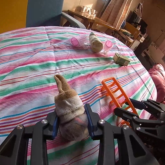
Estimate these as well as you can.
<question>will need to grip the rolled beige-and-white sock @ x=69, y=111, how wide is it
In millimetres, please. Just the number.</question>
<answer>32</answer>
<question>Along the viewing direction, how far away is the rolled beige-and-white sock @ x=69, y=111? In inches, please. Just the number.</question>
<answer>3.3</answer>
